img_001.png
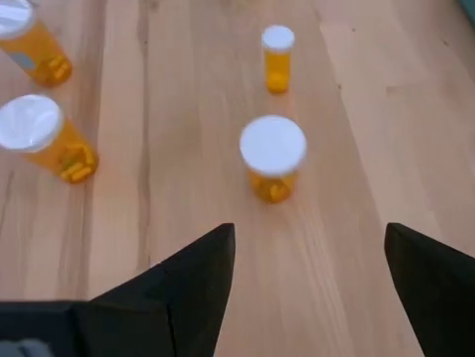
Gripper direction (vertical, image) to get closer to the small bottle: up.
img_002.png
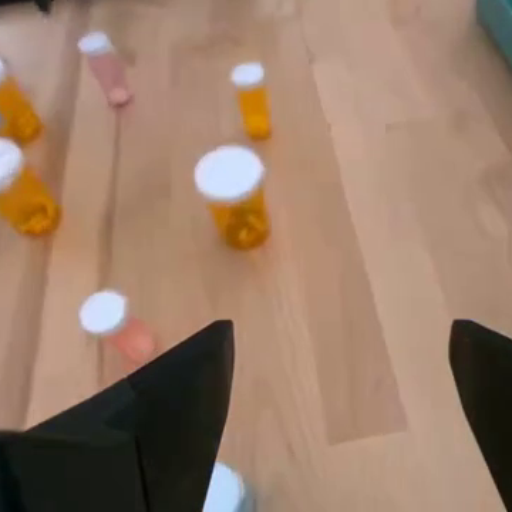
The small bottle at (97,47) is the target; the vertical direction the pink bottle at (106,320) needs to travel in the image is up.
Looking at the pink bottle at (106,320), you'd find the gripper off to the right in this shot.
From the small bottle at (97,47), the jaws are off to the right as seen in the photo.
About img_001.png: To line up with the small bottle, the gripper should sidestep left.
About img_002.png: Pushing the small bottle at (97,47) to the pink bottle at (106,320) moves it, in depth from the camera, closer
